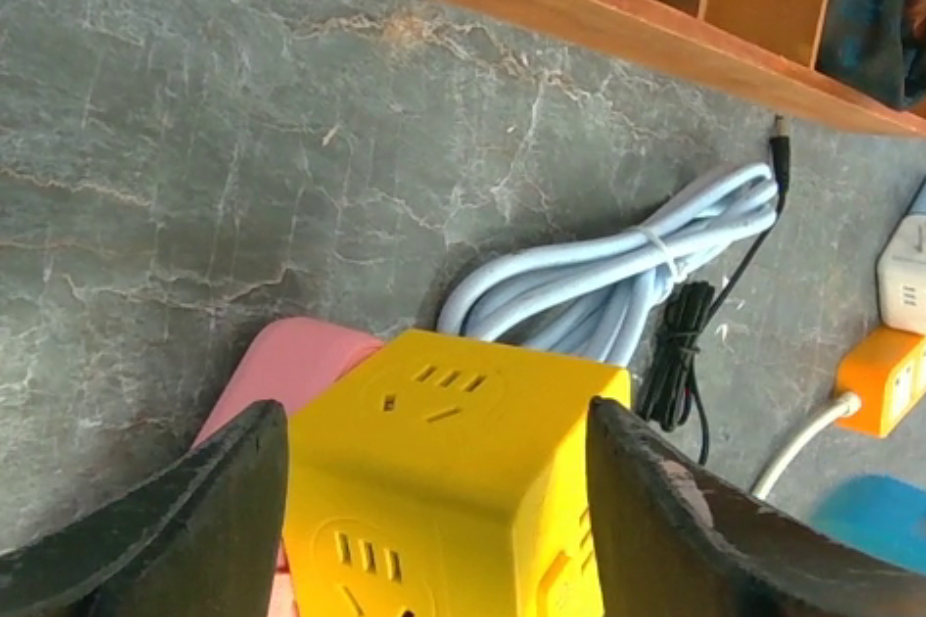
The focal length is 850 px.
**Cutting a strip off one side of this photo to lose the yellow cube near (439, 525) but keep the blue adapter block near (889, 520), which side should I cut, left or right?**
Left.

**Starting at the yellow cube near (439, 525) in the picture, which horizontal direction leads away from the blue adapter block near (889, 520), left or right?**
Left.

